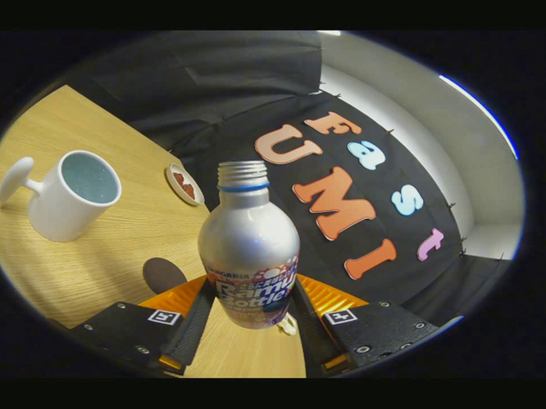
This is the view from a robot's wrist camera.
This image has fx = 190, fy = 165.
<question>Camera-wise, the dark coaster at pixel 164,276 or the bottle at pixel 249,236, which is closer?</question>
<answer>bottle</answer>
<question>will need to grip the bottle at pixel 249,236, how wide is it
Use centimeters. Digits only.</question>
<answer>6.0</answer>
